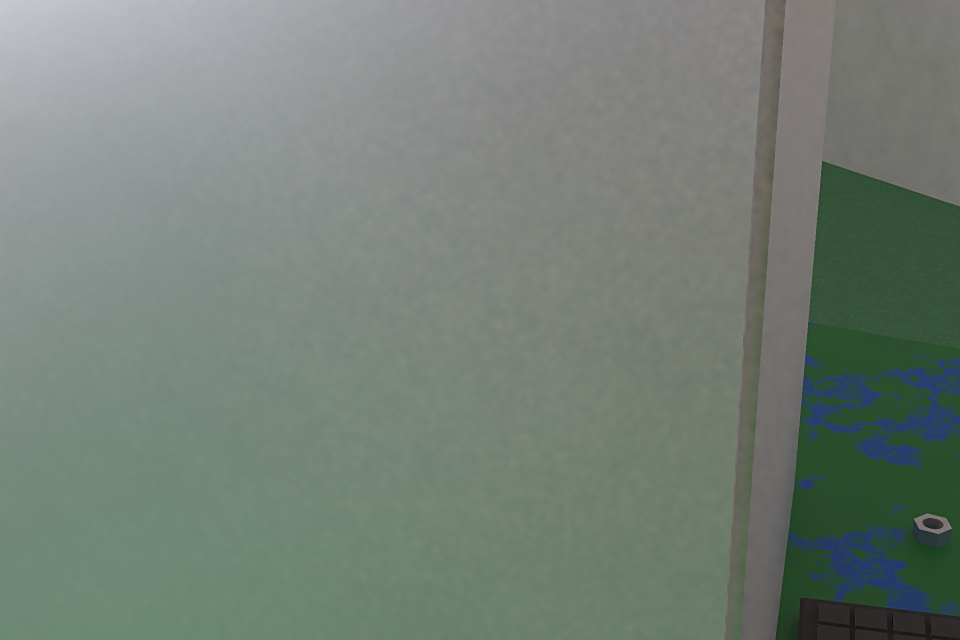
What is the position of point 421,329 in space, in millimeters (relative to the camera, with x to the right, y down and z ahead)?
(-13, 2, 309)

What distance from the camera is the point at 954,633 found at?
714 mm

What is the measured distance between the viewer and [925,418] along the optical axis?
959 millimetres

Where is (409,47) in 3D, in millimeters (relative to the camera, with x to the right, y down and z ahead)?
(-14, -56, 283)

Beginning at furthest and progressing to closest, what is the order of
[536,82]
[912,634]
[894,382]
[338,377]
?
[894,382] → [912,634] → [338,377] → [536,82]

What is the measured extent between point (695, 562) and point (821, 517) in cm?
56.0

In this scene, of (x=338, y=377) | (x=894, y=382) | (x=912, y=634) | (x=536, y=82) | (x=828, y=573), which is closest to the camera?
(x=536, y=82)

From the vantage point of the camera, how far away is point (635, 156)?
280 millimetres

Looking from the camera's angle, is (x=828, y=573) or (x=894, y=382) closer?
(x=828, y=573)

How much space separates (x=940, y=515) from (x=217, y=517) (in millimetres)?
613

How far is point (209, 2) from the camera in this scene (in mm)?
290

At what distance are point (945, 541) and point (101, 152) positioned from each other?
64.2cm

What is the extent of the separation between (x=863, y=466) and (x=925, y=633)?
195 millimetres

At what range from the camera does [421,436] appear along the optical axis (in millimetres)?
321

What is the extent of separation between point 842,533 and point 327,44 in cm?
62.6

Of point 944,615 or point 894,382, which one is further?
point 894,382

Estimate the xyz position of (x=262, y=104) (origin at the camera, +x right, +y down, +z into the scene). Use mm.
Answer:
(-47, -46, 297)

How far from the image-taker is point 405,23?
0.281 m

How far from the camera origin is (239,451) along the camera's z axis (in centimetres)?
33.6

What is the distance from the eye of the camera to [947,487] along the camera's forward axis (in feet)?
2.874

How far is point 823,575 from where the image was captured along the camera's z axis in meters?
0.792

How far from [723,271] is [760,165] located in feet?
0.075

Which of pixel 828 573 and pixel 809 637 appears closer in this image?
pixel 809 637
